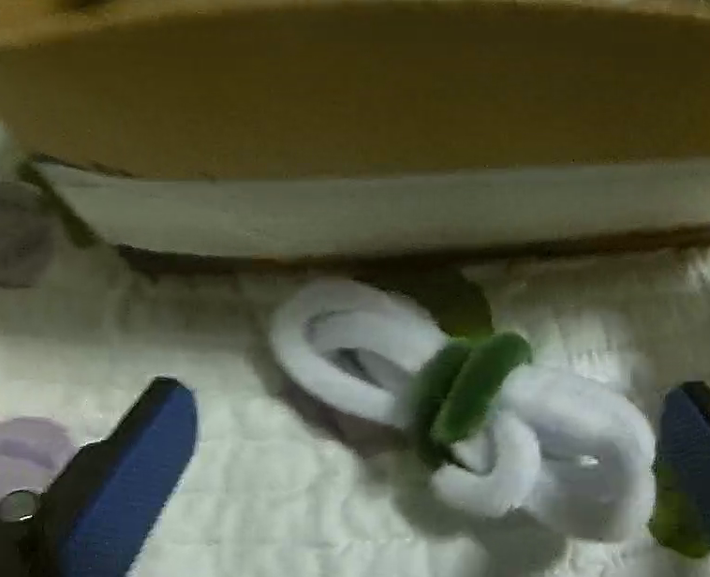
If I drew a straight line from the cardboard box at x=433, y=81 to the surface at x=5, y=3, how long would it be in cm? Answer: Approximately 9.3 centimeters.
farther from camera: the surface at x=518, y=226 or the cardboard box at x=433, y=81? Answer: The surface at x=518, y=226.
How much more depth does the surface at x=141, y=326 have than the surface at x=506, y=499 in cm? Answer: Approximately 4.7 centimeters.
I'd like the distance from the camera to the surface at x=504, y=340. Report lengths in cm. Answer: Approximately 14.2 centimeters.
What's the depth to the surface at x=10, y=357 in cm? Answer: Approximately 15.6 centimeters.
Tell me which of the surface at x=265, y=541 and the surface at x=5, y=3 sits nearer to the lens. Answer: The surface at x=5, y=3.
